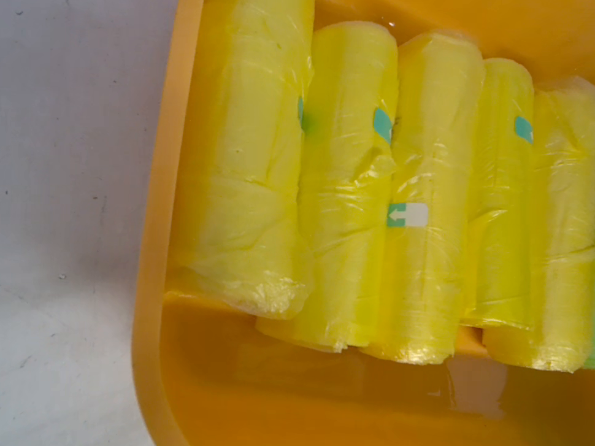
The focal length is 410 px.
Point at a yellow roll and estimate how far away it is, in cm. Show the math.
Location: (351, 105)
Endpoints: (312, 345), (375, 24)
Size in the image = √((375 − 312)² + (345 − 24)²) = 327 px
Physical size ≈ 13.0 cm
Distance = focal length × physical size / size in the image = 410 × 13.0 / 327 = 16.3 cm
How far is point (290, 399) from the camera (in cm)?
20.3
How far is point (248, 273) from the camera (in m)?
0.14
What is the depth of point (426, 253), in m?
0.18
